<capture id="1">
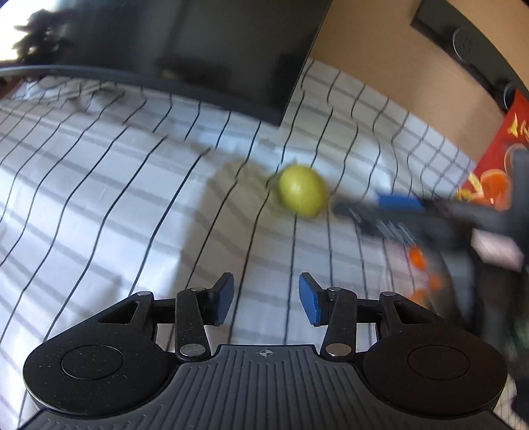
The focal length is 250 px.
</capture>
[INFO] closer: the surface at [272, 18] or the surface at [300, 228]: The surface at [272, 18].
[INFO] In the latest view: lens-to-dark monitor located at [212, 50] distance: 213 mm.
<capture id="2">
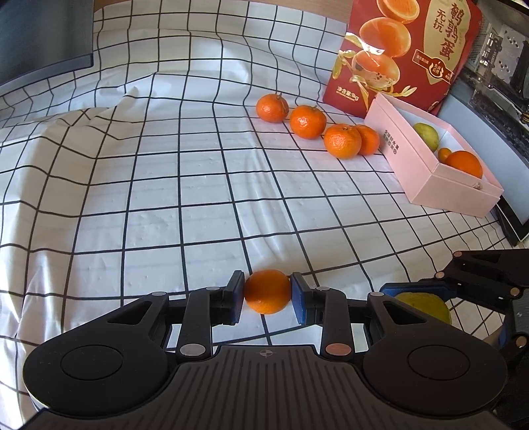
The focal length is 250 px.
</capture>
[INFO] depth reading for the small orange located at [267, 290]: 138 mm.
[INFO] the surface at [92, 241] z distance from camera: 165 mm.
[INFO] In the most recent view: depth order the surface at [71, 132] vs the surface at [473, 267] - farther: The surface at [71, 132].
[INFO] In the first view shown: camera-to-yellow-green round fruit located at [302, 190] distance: 278 mm.
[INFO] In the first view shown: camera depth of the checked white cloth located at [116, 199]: 188 mm.
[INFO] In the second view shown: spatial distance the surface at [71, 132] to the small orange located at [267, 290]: 260 mm.
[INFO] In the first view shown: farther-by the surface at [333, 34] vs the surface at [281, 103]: 45 mm.
